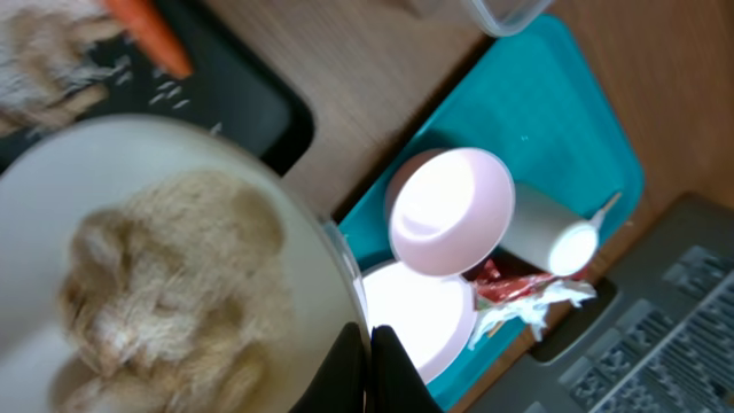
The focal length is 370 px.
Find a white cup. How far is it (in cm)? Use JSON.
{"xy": [552, 236], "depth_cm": 32.5}
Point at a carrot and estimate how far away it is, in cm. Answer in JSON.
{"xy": [146, 34], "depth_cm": 22.0}
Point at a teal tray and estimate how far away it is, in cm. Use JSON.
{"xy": [525, 109], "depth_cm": 35.9}
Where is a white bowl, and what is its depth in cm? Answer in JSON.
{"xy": [452, 208], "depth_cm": 36.3}
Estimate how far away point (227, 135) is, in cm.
27.4
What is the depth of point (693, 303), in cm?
44.1
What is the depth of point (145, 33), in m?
0.219
